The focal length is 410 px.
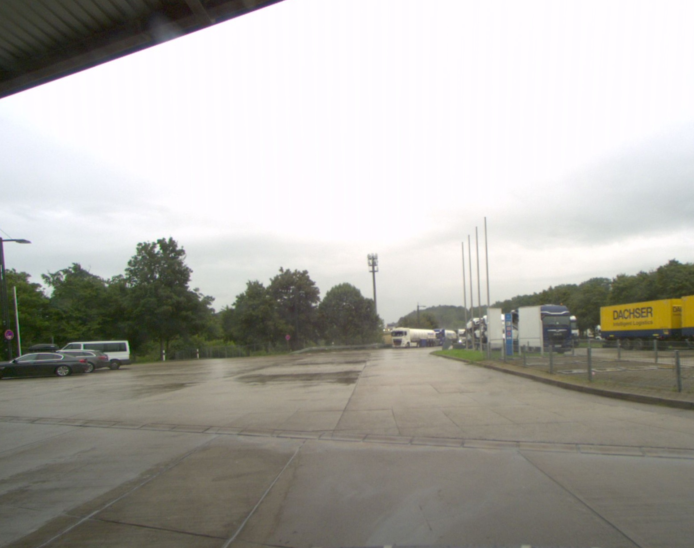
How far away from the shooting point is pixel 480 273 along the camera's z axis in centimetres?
3100

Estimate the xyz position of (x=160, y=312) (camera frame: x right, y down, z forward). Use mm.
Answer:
(-18465, 4131, 42907)

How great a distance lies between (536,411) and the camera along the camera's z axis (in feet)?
26.4

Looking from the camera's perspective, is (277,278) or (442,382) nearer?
(442,382)

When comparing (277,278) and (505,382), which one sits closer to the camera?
(505,382)

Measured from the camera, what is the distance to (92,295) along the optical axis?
41529mm

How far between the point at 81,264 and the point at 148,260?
4588 cm

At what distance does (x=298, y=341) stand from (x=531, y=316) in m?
42.2

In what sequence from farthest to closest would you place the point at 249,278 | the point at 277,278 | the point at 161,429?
the point at 277,278, the point at 249,278, the point at 161,429

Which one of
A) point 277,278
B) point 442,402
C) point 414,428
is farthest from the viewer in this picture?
point 277,278

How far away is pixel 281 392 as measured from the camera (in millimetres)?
13071

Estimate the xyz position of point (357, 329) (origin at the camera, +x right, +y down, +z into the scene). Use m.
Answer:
(1.82, 8.76, 63.43)

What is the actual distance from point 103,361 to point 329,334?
123 feet

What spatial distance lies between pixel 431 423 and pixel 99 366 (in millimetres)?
25857

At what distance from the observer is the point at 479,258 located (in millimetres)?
31277

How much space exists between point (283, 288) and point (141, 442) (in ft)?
175

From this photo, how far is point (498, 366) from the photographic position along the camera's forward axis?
1763cm

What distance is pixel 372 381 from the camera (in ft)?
49.5

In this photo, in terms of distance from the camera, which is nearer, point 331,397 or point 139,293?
point 331,397

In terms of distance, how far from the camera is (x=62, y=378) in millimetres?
23310

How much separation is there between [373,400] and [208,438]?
4.69 m

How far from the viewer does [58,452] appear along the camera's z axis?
6.76m

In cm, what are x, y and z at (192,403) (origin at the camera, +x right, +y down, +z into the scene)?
(-429, 363, 1149)
